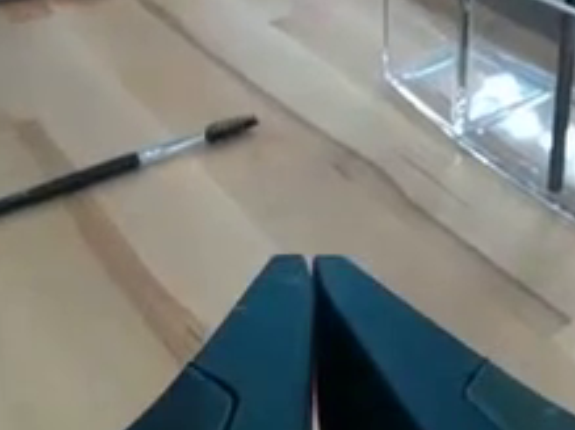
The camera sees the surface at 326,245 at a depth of 0.308m.
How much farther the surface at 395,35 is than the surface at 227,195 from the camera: 0.088m.
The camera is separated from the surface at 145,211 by 0.326m.
